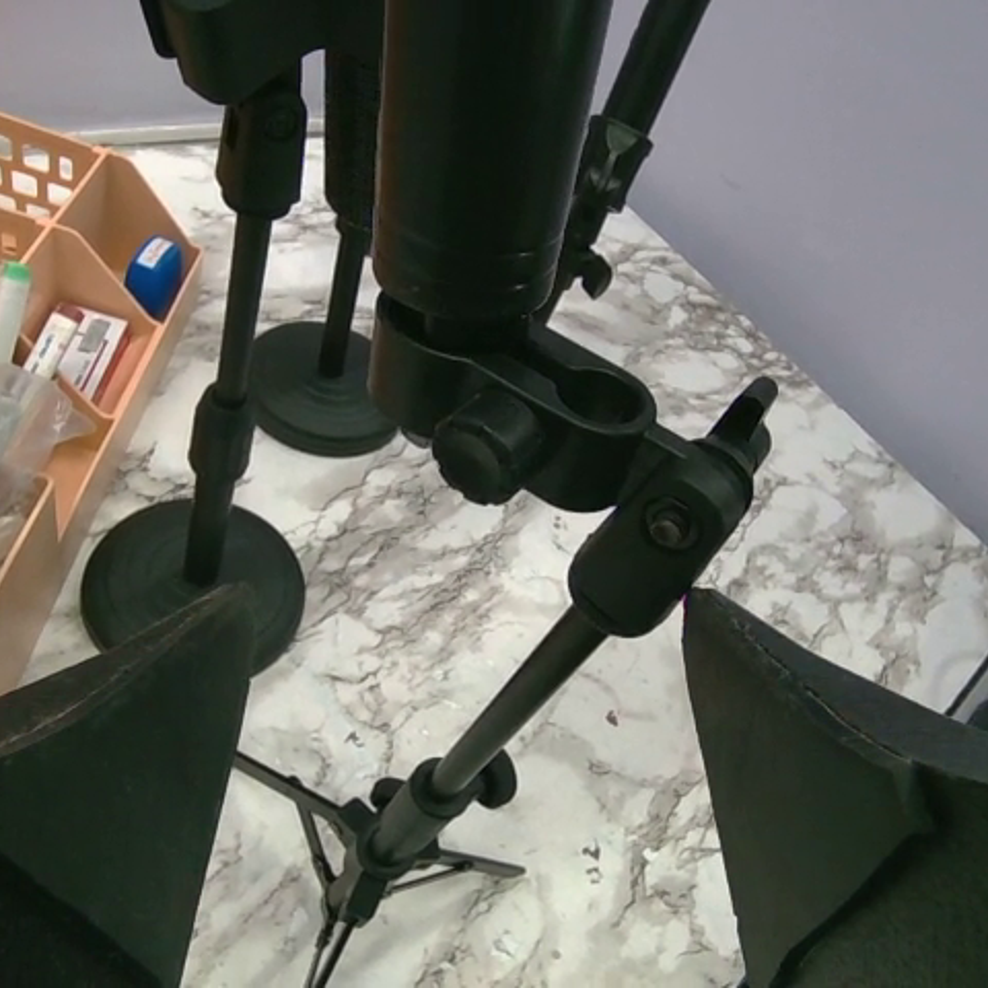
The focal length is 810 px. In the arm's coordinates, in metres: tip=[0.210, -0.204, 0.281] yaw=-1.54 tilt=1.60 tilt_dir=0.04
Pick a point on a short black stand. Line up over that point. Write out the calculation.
Short black stand: at (175, 550)
Going straight down, the gripper lands at: (269, 944)
Offset right in the image ≈ -0.084 m
Offset up in the image ≈ 0.172 m
Image right, in the arm's axes = (cos(yaw), sin(yaw)) = (cos(-1.54), sin(-1.54)) = (0.031, -1.000)
Image up, in the arm's axes = (-sin(yaw), cos(yaw)) = (1.000, 0.031)
Move = offset right × image right + offset up × image up = -0.084 × (0.031, -1.000) + 0.172 × (1.000, 0.031) = (0.169, 0.089) m
Goal = tip + move = (0.210, -0.204) + (0.169, 0.089) = (0.379, -0.115) m
Distance to move = √(0.169² + 0.089²) = 0.191 m
Lined up before moving (within 0.02 m)? 0.191 ≥ 0.02, so no
